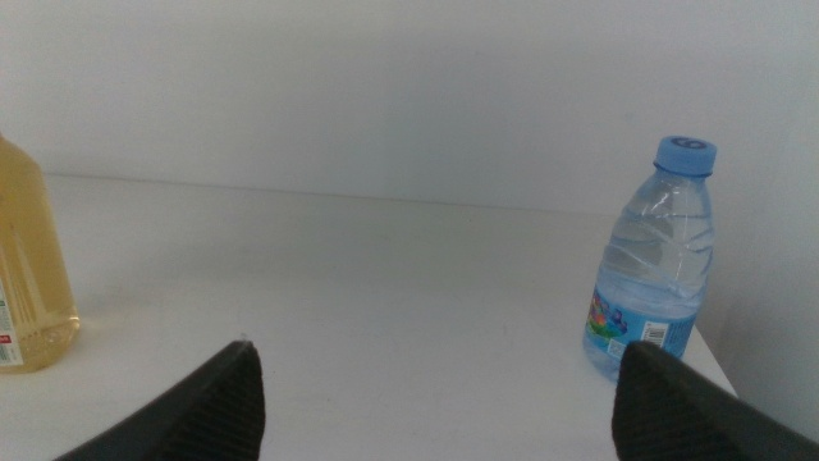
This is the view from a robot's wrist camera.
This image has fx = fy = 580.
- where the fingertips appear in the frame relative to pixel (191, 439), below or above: above
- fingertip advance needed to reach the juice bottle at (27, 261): 22.4cm
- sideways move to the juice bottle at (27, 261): left 24.0cm
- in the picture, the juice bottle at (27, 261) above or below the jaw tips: above
